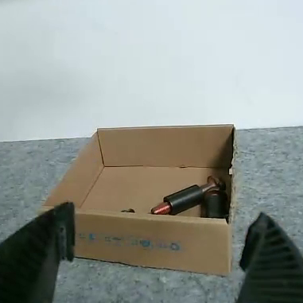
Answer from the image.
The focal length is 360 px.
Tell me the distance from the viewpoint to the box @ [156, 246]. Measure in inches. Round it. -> About 11 inches.
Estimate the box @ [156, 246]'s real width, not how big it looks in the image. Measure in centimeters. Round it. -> About 17 centimeters.
